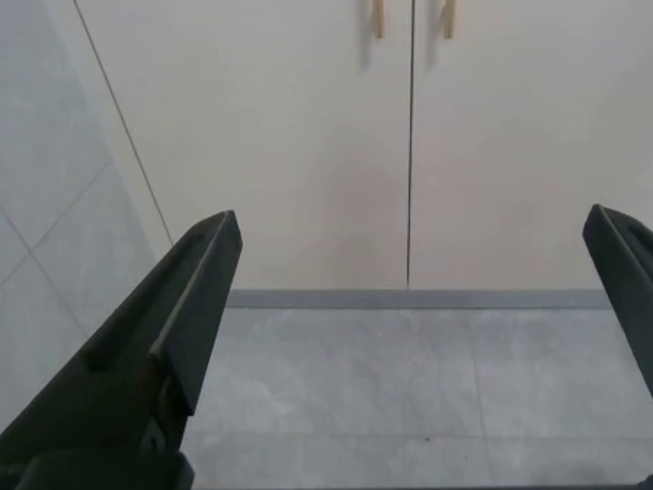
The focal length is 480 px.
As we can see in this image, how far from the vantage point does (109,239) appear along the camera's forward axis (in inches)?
28.99

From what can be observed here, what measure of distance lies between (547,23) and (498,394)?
2.025ft

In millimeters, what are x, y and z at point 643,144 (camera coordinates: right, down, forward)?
(457, -146, 632)

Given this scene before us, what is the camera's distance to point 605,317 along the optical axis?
0.927 meters

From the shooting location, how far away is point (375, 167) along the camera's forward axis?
0.713 m

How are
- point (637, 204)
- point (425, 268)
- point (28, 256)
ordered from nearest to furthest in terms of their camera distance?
point (28, 256) → point (637, 204) → point (425, 268)

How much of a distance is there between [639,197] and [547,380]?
0.371m

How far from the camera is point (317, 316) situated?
3.386ft

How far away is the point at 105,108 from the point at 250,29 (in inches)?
9.70

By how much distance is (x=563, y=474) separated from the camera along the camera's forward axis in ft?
2.357

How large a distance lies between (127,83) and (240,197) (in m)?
0.222

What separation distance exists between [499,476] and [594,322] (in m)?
0.398

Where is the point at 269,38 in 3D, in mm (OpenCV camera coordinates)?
(-70, -259, 600)

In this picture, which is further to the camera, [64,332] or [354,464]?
[354,464]

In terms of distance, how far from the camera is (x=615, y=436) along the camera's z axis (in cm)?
75.2

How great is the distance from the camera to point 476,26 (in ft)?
1.831

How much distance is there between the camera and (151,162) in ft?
2.454

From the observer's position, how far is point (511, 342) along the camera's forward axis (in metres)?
0.916

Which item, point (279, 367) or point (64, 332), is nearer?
point (64, 332)

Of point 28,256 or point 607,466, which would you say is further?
point 607,466

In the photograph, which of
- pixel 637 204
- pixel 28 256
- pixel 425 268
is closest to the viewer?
pixel 28 256

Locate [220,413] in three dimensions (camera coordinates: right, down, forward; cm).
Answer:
(-19.0, 30.5, 87.7)

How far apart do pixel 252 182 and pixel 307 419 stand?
0.427 metres
